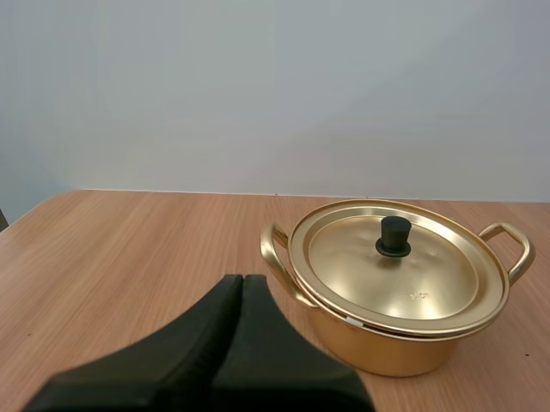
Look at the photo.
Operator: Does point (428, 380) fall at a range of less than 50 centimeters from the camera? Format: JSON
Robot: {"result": true}
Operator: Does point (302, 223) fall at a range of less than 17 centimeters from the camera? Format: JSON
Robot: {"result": false}
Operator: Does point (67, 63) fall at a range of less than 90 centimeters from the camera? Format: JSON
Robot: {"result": true}
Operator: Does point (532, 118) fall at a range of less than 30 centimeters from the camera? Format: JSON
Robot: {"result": false}
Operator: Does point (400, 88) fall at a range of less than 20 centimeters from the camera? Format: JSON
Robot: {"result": false}
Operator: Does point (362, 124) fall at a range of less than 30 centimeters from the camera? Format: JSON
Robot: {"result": false}
